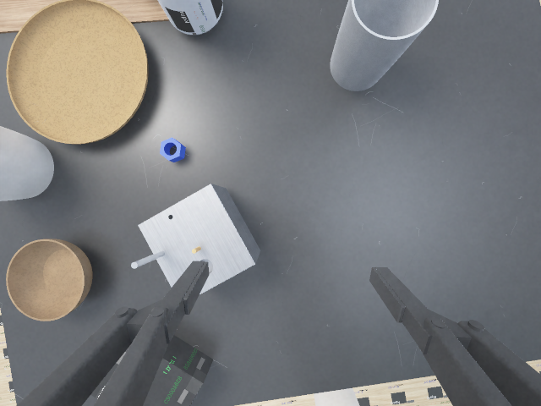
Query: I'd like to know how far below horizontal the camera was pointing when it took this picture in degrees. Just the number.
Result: 88
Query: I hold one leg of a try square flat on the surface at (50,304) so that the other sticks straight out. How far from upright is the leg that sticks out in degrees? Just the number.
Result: 48
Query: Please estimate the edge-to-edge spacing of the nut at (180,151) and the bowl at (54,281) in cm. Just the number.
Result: 15.6
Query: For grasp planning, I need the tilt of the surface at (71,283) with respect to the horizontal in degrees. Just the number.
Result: 0
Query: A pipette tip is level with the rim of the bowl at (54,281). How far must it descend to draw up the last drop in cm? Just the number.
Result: 2.5
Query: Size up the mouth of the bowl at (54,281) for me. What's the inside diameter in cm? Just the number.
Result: 9.5
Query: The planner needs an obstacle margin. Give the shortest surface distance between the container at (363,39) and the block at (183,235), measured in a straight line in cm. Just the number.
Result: 19.5
